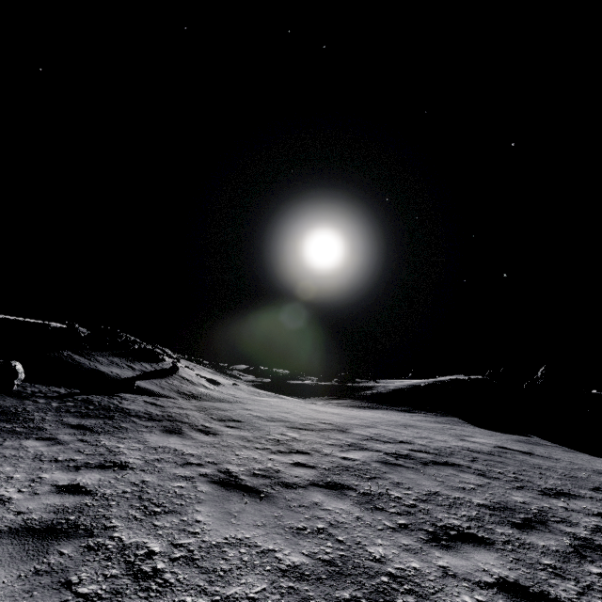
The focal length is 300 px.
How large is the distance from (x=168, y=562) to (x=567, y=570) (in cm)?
477

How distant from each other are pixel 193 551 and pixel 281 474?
2805 millimetres

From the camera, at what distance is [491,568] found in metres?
3.62

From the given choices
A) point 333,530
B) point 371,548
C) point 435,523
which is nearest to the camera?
point 371,548

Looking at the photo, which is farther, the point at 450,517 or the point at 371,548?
the point at 450,517

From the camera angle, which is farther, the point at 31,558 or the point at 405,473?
the point at 405,473

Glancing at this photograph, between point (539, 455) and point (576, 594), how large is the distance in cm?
844

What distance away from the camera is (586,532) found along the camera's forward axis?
482 centimetres

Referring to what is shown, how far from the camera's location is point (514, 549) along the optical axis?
161 inches

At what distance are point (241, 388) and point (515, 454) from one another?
56.7ft

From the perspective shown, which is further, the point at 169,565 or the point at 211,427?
the point at 211,427

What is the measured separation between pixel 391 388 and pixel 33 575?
2543 centimetres

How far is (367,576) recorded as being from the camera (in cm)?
324

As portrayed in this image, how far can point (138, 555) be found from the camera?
3.16 meters

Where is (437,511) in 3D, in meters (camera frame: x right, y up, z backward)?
(2.29, -3.52, -5.04)

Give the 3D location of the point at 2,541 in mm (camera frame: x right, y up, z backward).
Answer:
(-3112, -2504, -3137)

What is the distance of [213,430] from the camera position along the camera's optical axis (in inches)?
364

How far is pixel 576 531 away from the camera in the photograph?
481 centimetres

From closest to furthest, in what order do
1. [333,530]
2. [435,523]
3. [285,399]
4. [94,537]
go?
[94,537]
[333,530]
[435,523]
[285,399]

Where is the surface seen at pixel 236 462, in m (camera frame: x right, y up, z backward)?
(-1.36, -3.41, -6.36)

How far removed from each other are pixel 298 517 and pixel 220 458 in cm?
280

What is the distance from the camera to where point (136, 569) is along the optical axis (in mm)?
2955

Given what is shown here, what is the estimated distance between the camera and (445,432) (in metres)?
12.6
